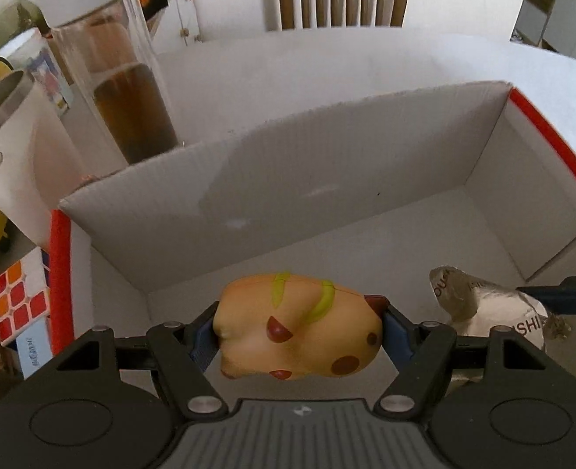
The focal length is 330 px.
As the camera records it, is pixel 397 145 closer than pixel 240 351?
No

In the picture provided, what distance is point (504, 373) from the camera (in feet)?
0.199

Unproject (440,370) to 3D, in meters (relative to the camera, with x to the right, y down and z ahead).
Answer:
(0.037, 0.034, 0.070)

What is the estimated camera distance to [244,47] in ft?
1.243

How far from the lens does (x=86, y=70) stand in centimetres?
16.7

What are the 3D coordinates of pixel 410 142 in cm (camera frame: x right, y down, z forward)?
(7.2, -5.5, 18.1)

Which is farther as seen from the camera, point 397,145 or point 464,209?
point 464,209

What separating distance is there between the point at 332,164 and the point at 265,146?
4.3 cm

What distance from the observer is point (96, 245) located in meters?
0.159

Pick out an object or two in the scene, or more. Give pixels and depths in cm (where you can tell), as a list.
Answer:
- yellow squishy animal toy (296, 326): 10.9 cm
- white steel-rimmed tumbler (1, 134)
- open red box (348, 182): 19.5 cm

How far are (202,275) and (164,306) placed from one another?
3.5cm

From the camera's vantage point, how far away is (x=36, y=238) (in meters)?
0.178

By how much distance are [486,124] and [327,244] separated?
14.1cm

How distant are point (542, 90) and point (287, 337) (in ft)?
1.634

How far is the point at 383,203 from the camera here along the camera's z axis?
228 mm

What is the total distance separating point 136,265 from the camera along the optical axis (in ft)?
0.617

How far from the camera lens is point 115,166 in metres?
0.285

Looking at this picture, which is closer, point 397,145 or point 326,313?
point 326,313
